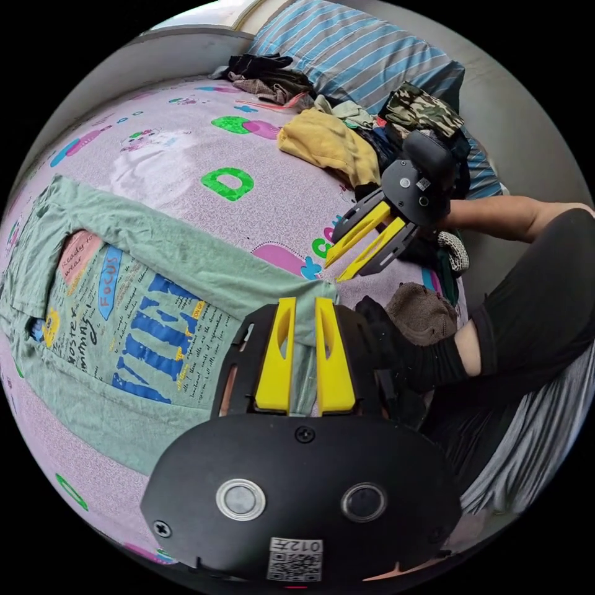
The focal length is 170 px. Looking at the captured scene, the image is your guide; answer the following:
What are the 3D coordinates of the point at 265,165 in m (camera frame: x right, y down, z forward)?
(-0.071, -0.297, 0.307)

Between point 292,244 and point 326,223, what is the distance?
4.16 inches

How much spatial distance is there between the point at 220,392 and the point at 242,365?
1.6cm

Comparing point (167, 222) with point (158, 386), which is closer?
point (158, 386)

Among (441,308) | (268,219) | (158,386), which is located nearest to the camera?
(158,386)

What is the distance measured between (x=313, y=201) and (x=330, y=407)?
371mm

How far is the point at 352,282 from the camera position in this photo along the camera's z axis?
310 mm

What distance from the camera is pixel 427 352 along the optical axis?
22.9 cm

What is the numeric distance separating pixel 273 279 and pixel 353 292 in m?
0.153

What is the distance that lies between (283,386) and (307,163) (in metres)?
0.501

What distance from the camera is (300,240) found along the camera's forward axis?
285 millimetres

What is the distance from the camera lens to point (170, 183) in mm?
204

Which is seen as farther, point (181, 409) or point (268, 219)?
point (268, 219)

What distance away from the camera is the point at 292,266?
261 mm

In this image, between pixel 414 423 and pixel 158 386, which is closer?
pixel 158 386

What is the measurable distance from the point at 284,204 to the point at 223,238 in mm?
139

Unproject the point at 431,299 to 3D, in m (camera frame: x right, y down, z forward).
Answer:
(0.398, -0.011, 0.434)

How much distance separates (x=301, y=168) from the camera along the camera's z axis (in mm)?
355

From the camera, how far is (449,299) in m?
0.527

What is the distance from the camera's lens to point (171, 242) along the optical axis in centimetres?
18.2

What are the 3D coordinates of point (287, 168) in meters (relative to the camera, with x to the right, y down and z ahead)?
(-0.026, -0.308, 0.333)

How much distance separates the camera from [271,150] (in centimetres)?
33.2

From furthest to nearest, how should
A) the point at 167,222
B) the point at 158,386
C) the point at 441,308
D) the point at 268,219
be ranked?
the point at 441,308
the point at 268,219
the point at 167,222
the point at 158,386
